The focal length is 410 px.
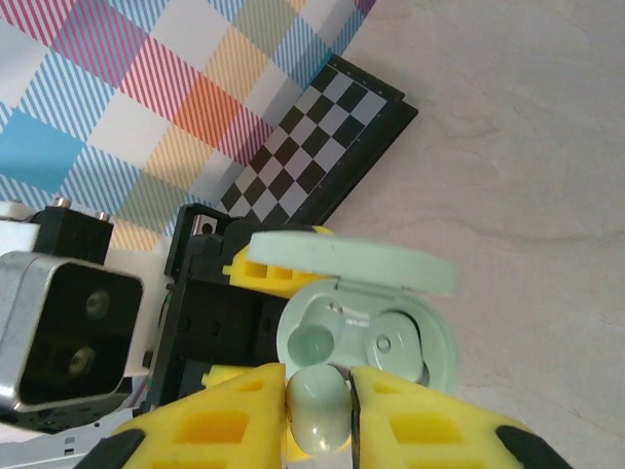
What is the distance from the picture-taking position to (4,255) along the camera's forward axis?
0.116 metres

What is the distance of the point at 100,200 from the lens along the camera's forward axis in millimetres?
611

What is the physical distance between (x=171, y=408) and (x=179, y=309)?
0.098 meters

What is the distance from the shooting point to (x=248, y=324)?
18.8cm

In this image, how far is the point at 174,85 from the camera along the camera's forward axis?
602 millimetres

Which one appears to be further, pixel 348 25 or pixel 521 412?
pixel 348 25

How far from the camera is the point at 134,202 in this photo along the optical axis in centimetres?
64.3

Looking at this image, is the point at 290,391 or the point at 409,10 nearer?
the point at 290,391

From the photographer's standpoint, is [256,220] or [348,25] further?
[348,25]

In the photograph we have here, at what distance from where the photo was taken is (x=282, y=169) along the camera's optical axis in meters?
0.607

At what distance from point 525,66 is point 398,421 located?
50.8 cm

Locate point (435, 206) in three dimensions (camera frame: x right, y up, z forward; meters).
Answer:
(0.144, 0.033, 0.474)

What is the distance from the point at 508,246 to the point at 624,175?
116 mm

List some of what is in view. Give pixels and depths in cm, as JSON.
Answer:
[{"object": "open charging case", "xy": [371, 340], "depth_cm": 11.5}]

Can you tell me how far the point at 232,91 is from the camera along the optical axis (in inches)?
25.94

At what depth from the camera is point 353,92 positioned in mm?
566

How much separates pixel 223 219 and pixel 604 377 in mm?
333

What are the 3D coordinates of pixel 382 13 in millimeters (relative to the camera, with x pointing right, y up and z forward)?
(114, 357, 649)
